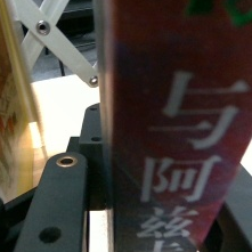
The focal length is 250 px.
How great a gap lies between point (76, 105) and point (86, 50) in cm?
157.3

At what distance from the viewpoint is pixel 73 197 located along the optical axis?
2.36 inches

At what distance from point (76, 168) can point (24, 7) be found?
0.126m

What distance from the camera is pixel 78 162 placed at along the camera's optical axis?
0.246 ft

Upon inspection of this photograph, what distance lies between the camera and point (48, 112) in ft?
0.834

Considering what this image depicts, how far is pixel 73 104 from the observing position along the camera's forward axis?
266 mm

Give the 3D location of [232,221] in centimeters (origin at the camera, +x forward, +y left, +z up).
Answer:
(5.7, -2.4, -2.2)

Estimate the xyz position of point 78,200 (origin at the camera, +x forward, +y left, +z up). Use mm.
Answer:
(59, 12, -18)

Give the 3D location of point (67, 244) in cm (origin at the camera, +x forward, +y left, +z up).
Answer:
(4.7, 1.1, -2.3)

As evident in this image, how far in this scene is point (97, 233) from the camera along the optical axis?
6.33 inches

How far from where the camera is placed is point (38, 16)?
0.156 m

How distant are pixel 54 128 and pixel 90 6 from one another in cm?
125.0

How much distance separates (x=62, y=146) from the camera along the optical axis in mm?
219

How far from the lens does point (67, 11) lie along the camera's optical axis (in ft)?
4.120

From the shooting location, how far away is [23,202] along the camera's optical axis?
6.9cm

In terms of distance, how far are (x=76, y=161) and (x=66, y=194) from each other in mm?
17

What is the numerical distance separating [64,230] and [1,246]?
0.020m
